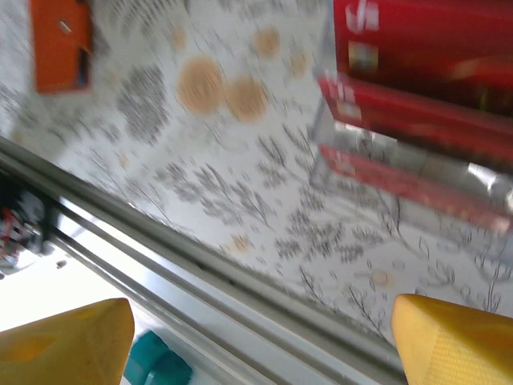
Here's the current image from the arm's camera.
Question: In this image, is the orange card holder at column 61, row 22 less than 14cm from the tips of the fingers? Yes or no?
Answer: No

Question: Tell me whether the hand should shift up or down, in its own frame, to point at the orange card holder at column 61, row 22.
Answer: Up

